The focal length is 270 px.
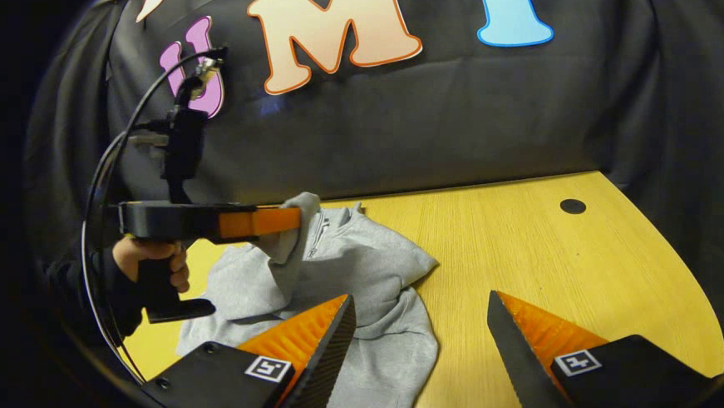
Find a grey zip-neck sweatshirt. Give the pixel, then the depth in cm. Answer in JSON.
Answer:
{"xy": [378, 281], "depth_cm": 35.3}

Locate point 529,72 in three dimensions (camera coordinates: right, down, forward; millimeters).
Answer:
(338, -318, 417)

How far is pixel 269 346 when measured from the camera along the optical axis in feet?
0.322

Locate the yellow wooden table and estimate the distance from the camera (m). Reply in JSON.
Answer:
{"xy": [553, 256], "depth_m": 0.326}

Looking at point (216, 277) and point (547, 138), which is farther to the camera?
point (547, 138)

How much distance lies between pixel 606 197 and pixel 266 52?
84.2 cm

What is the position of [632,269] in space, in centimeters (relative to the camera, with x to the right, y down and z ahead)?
(38.8, 12.5, 22.9)

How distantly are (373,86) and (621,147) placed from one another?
63.7 cm

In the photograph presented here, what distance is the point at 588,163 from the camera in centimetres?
47.2

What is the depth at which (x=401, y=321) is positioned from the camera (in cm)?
31.7

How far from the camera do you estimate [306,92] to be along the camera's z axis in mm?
553

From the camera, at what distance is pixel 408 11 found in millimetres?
410

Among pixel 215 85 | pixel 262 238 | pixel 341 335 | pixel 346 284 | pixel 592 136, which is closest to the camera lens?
pixel 341 335

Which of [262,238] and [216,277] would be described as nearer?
[262,238]

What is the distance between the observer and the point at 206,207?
17.9 centimetres

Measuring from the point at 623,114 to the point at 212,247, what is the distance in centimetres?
113.9

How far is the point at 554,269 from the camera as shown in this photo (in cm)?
30.5

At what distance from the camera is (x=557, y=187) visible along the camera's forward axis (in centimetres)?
46.7

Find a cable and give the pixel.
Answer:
(112,156)

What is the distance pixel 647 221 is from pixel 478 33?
1.818 ft
